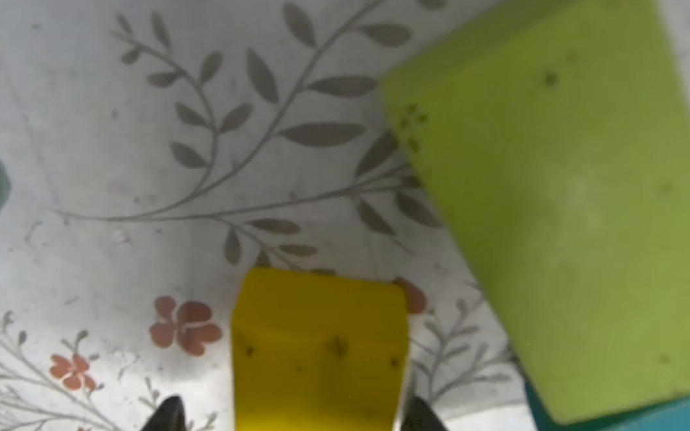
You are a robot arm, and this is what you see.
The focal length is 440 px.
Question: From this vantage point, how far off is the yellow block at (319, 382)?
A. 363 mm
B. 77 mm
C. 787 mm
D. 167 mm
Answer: B.

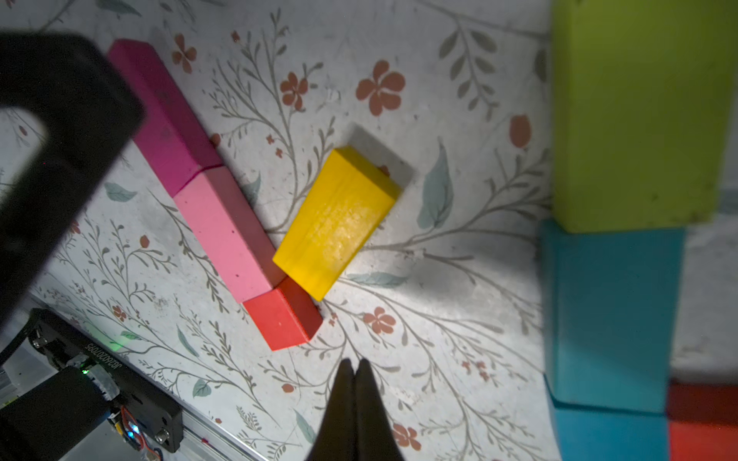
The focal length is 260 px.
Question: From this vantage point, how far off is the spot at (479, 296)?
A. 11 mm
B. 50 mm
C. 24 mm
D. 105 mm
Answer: D.

